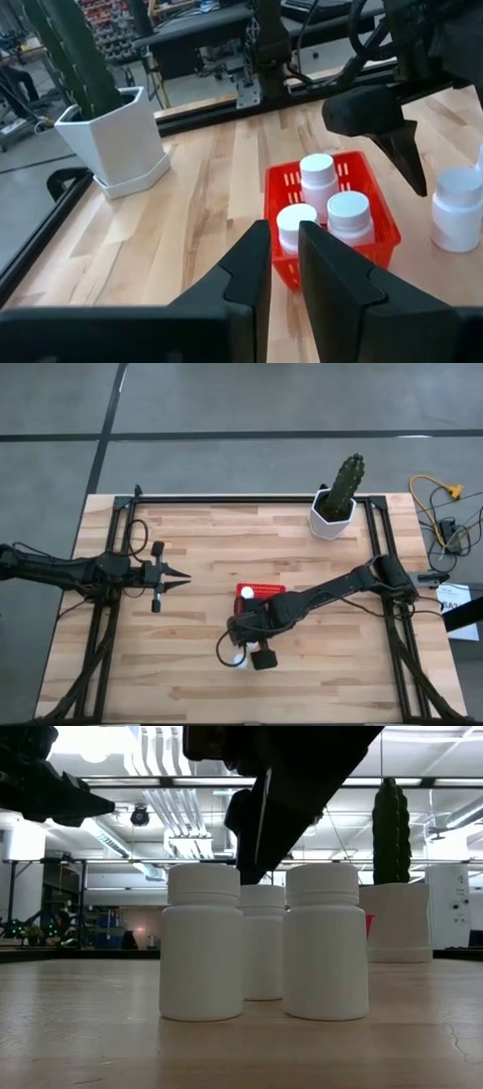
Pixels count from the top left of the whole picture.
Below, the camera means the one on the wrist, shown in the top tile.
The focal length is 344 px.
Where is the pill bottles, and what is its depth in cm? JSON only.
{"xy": [459, 208], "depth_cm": 29.1}
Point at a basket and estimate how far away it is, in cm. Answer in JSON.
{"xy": [380, 211], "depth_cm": 30.9}
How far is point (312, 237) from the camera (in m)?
0.09
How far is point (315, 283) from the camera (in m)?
0.09
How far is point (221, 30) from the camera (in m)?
0.95
